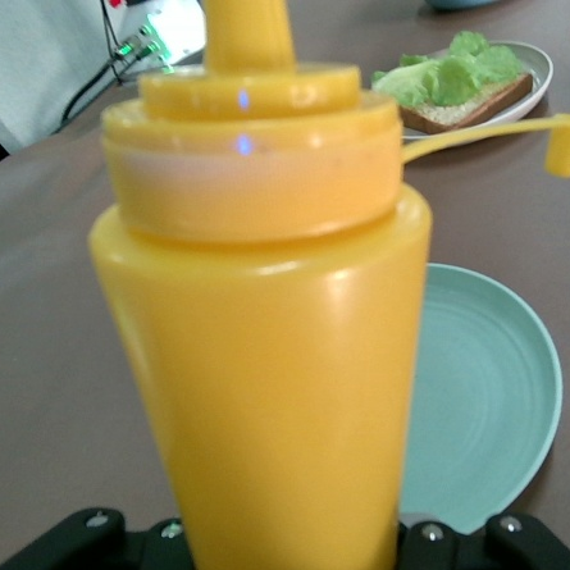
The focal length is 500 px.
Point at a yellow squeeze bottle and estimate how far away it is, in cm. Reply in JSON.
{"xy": [259, 249], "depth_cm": 6.0}
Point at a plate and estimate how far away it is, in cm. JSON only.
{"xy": [486, 406], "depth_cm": 28.2}
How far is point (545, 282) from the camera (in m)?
0.339
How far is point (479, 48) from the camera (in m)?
0.523
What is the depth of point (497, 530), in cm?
10.1
